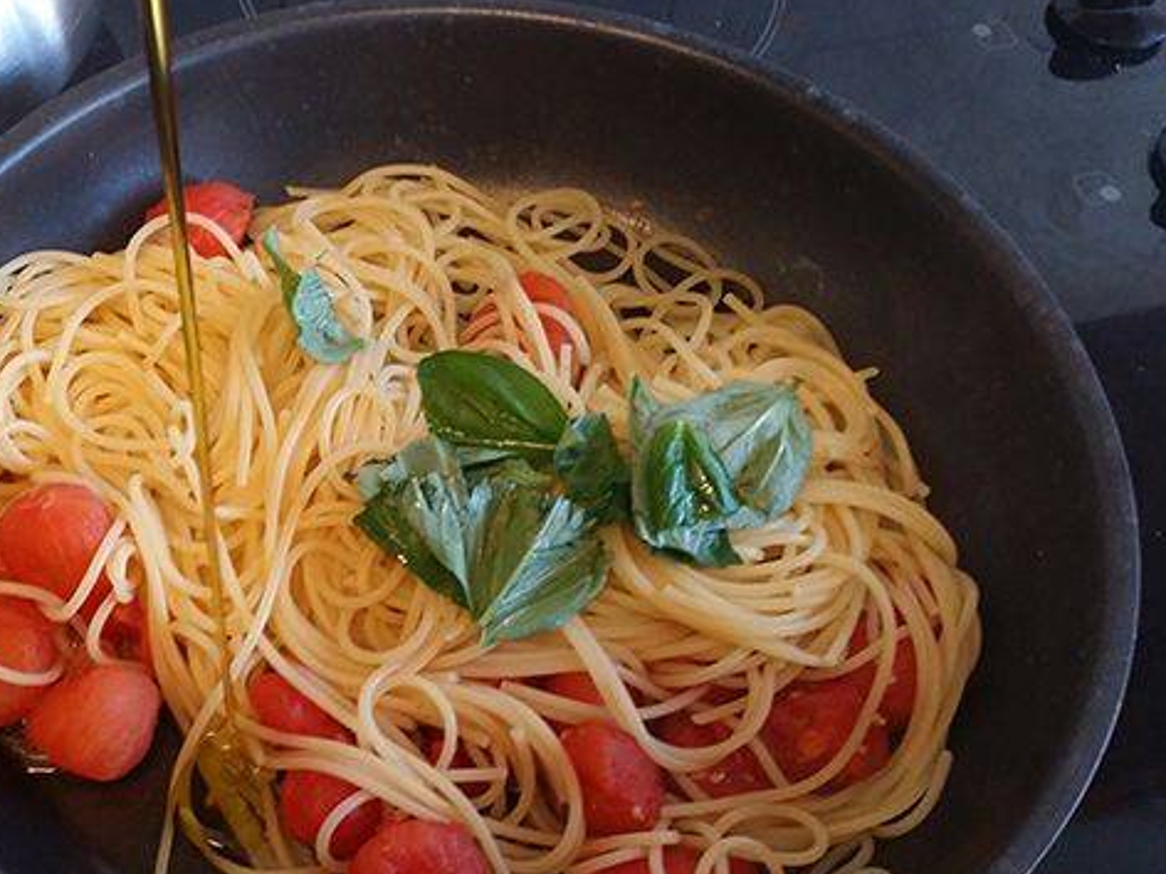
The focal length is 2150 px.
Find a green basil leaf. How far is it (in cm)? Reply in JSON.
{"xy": [485, 536], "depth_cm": 45.8}
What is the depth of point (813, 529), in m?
0.485
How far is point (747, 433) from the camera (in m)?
0.468
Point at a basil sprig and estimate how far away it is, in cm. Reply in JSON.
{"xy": [569, 485], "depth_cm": 46.5}
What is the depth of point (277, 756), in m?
0.461
